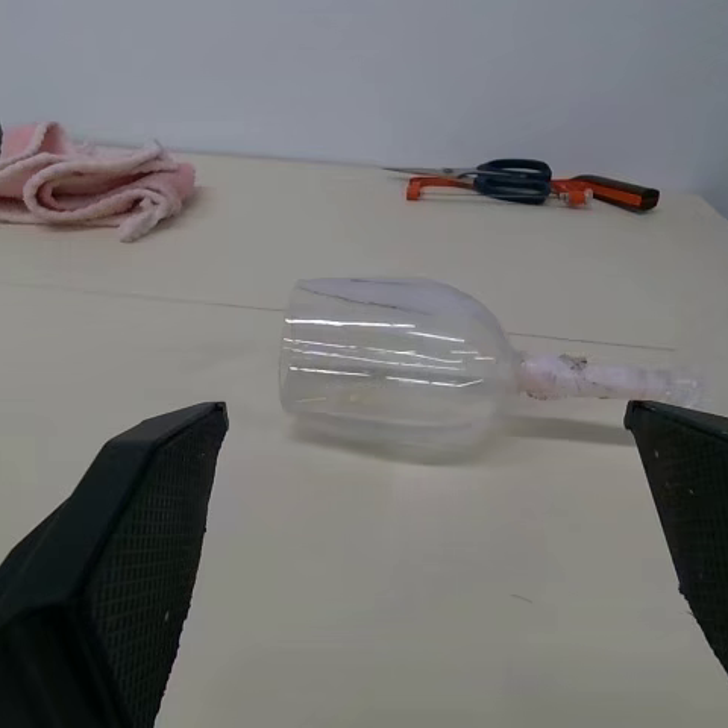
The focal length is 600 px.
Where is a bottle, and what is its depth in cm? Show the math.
Position in the image: (402, 363)
Edge pixels: (281, 347), (702, 396)
Span in the image = √((702 - 281)² + (396 - 347)²) = 424 px
Physical span ≈ 18.5 cm
Depth = focal length × physical span / span in the image = 600 × 18.5 / 424 = 26.2 cm
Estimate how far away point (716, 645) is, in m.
0.08
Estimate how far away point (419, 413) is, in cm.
25.5
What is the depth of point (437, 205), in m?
0.60
